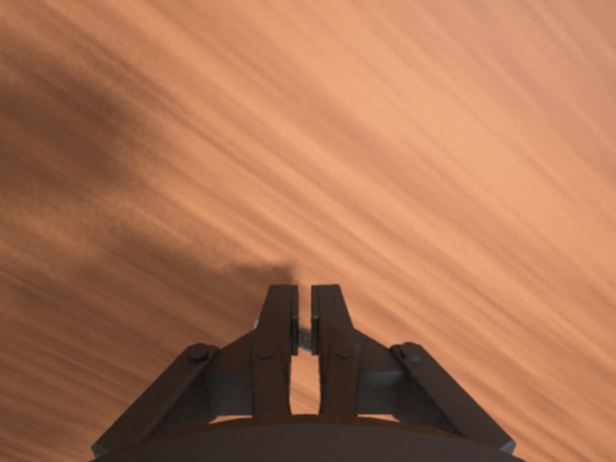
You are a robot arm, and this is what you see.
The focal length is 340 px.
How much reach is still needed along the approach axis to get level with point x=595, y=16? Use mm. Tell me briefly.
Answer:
27 mm.
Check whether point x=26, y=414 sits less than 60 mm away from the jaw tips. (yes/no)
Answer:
no
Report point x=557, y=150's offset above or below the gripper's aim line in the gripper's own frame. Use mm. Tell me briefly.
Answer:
42 mm up in the wrist view.
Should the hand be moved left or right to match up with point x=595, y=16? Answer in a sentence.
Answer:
I'd say right.
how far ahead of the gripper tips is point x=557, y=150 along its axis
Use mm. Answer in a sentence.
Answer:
I'd say 26 mm.
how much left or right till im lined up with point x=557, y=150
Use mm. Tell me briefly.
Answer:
For point x=557, y=150: 84 mm right.
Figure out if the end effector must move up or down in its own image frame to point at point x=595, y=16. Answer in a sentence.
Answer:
It has to go up to point at point x=595, y=16.
